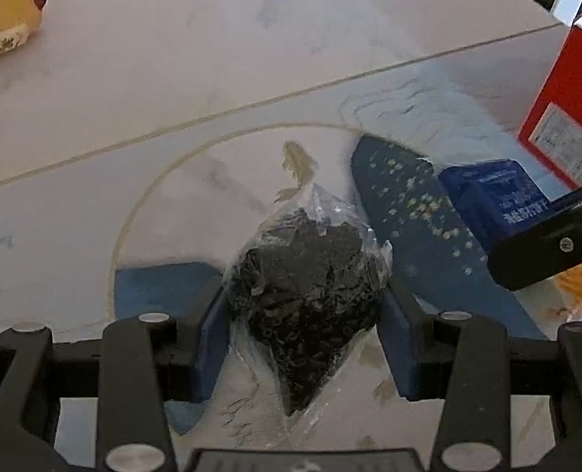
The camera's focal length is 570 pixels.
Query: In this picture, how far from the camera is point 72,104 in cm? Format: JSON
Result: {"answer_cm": 34.5}
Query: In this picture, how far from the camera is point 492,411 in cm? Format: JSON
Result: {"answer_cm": 7.2}
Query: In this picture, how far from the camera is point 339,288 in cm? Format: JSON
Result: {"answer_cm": 13.1}
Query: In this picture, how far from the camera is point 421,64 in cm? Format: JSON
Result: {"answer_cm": 44.2}
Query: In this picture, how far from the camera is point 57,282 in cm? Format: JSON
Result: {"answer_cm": 27.0}
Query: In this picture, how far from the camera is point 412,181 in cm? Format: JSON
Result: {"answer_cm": 35.7}
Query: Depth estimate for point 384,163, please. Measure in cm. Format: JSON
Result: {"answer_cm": 36.2}
